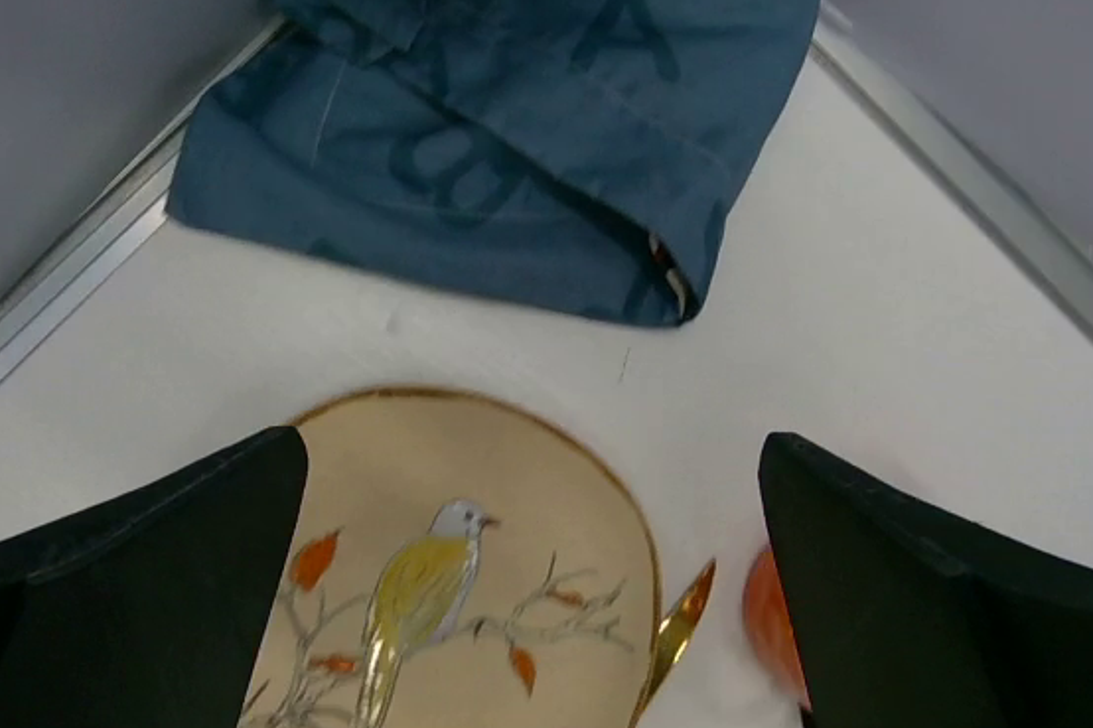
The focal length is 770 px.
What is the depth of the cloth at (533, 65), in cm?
35.7
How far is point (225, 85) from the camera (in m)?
0.33
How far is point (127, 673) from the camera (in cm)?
9.0
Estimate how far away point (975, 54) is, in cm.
38.2
